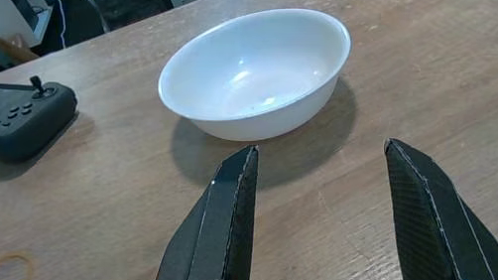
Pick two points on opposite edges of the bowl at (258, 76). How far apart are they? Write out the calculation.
Physical size ~ 13.9 cm
Edges: (164, 103), (350, 50)
Size in pixels = sqrt((350 - 164)**2 + (103 - 50)**2) = 193 px
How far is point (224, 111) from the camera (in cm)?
33.7
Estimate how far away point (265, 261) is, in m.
0.23
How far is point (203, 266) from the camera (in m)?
0.07
